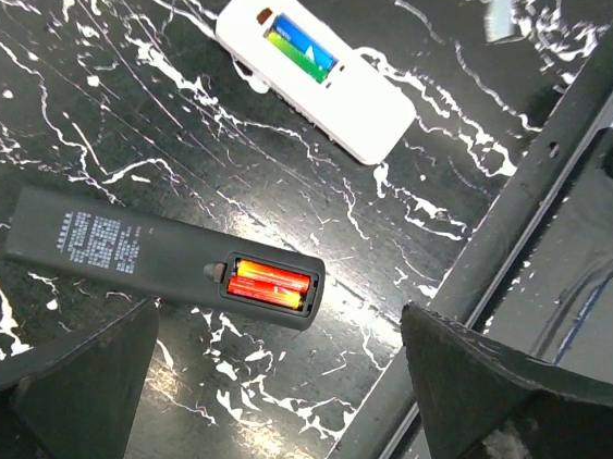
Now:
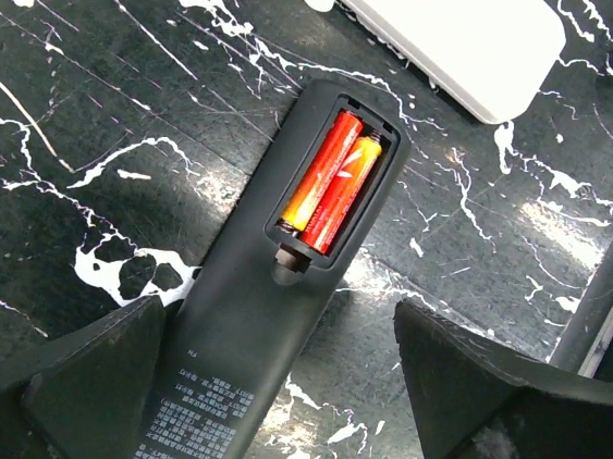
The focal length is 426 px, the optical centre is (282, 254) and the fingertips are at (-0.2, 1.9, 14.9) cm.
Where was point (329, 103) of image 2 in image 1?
[262, 146]
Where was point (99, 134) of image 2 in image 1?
[124, 154]
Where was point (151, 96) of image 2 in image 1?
[155, 135]
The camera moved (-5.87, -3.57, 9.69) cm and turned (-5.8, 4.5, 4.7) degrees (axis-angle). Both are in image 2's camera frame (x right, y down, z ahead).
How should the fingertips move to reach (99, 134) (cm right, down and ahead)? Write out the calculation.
Same point in image 1: (124, 154)
Lens distortion: small
Corrected for the turn = (124, 154) rotated by (5.8, -4.5, -4.7) degrees = (69, 119)
Disparity in x = 69 − 99 = -30 px
Pixels from centre = 69 − 282 = -213 px
Depth = (focal length × move right − pixels from centre × move ahead) / disparity = (426 × (-5.87) − (-213) × 9.69) / (-30) = (-2500.62 − (-2063.97)) / (-30) = -436.65 / (-30) = 14.6 cm
Right of the camera = (x − centre x) × depth / focal length = (99 − 282) × 14.6 / 426 = -6.3 cm
Down from the camera = (y − centre y) × depth / focal length = (134 − 254) × 14.6 / 426 = -4.1 cm
Offset = (right, down, depth) − fingertips = (-6.3, -4.1, 14.6) − (-0.2, 1.9, 14.9) = (-6.1, -6.0, -0.3) cm
If I closed now, would that point be between the fingertips? no
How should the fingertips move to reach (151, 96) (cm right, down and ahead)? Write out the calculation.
Same point in image 1: (155, 135)
Lens distortion: small
Corrected for the turn = (155, 135) rotated by (5.8, -4.5, -4.7) degrees = (101, 96)
Disparity in x = 101 − 151 = -50 px
Pixels from centre = 101 − 282 = -181 px
Depth = (focal length × move right − pixels from centre × move ahead) / disparity = (426 × (-5.87) − (-181) × 9.69) / (-50) = (-2500.62 − (-1753.89)) / (-50) = -746.73 / (-50) = 14.9 cm
Right of the camera = (x − centre x) × depth / focal length = (151 − 282) × 14.9 / 426 = -4.6 cm
Down from the camera = (y − centre y) × depth / focal length = (96 − 254) × 14.9 / 426 = -5.5 cm
Offset = (right, down, depth) − fingertips = (-4.6, -5.5, 14.9) − (-0.2, 1.9, 14.9) = (-4.4, -7.4, 0.0) cm
If I closed now, would that point be between the fingertips? no
